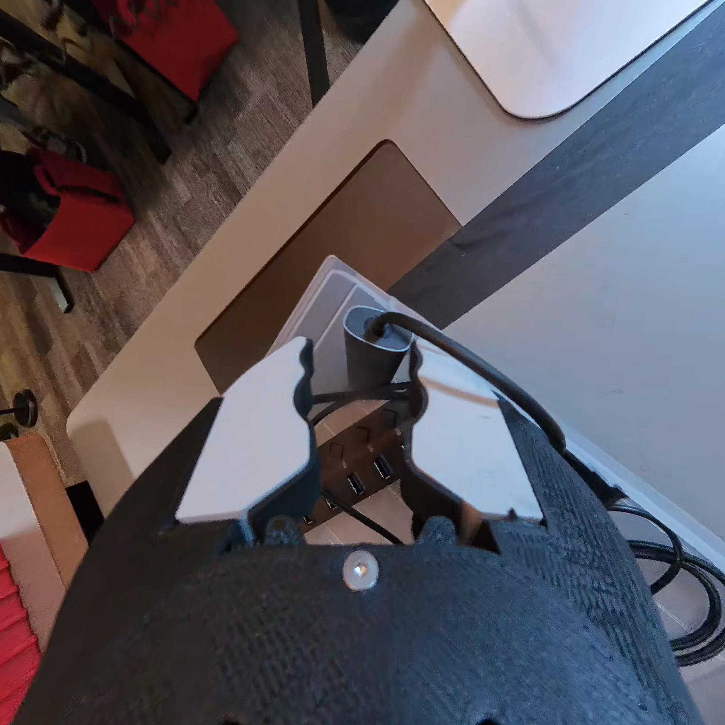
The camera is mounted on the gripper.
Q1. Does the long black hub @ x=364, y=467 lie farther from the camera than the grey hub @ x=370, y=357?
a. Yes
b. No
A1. a

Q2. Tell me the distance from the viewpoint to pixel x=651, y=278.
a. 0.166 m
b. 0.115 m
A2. a

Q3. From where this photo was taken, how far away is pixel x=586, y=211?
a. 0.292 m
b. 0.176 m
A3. b

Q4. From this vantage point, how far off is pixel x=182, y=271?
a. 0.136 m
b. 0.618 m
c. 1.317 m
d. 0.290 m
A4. c

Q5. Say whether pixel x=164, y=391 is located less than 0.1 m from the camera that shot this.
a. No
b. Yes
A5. a

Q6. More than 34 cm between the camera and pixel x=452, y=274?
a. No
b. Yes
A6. a

